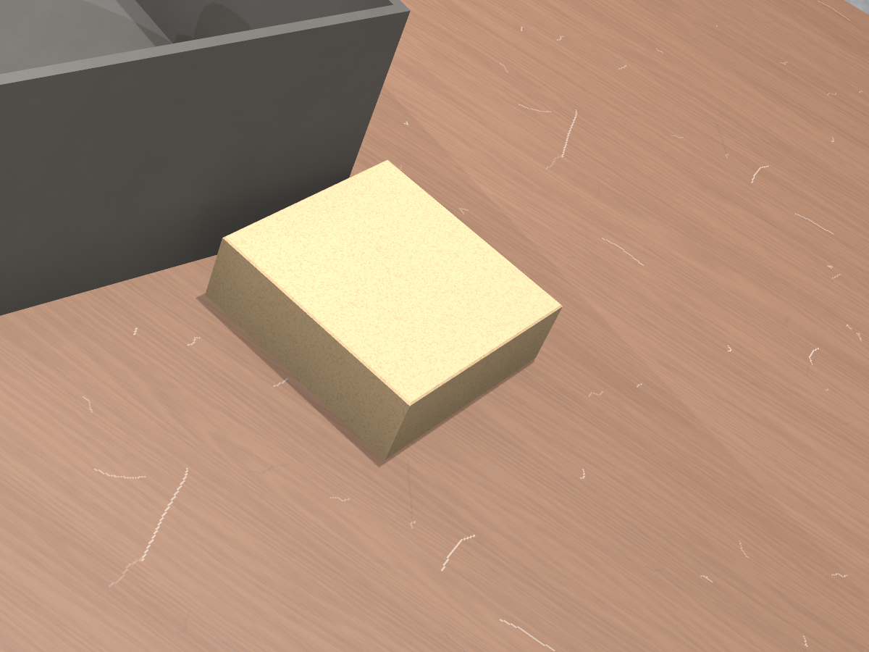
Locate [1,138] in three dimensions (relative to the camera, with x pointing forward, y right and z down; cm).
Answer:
(54.7, -15.2, -6.6)

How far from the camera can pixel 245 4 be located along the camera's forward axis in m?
0.720

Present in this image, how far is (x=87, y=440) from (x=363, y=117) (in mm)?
189

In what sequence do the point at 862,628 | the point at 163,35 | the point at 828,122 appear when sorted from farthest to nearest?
the point at 828,122, the point at 163,35, the point at 862,628

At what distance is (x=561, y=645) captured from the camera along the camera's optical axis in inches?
23.32

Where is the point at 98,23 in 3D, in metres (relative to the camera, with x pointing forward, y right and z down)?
(0.767, -0.166, -0.149)

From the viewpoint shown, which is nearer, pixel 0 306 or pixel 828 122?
pixel 0 306

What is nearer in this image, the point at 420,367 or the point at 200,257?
the point at 420,367

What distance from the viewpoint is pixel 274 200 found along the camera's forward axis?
680 mm

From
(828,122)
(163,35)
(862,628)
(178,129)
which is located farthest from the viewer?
(828,122)

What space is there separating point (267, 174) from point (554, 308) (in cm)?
13.6

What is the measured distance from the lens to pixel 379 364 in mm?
616

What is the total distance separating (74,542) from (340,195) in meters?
0.204

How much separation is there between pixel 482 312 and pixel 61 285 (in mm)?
173

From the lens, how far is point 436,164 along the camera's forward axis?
0.779 m

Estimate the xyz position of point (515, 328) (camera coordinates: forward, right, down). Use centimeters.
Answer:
(65.7, 3.4, 0.1)

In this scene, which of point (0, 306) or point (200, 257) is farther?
point (200, 257)

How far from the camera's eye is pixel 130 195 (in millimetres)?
615

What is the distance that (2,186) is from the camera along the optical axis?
0.566m

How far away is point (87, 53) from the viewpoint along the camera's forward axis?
2.453 ft

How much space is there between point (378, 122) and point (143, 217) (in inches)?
7.50

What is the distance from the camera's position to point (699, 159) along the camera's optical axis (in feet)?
2.817

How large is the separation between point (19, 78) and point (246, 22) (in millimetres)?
205
